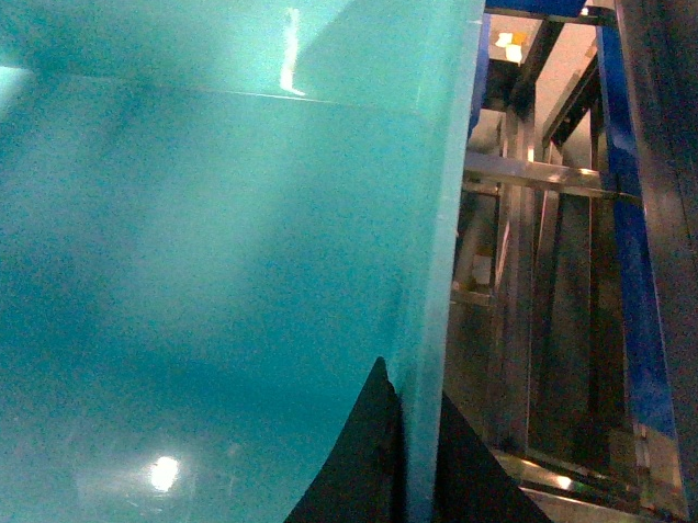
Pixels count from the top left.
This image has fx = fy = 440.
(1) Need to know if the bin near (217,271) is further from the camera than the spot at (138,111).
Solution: no
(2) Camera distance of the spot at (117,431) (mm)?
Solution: approximately 165 millimeters
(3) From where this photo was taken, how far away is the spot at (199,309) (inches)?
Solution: approximately 7.2 inches
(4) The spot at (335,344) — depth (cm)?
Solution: approximately 17.3 centimeters
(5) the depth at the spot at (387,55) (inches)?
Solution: approximately 7.4 inches
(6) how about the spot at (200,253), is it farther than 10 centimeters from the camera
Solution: yes
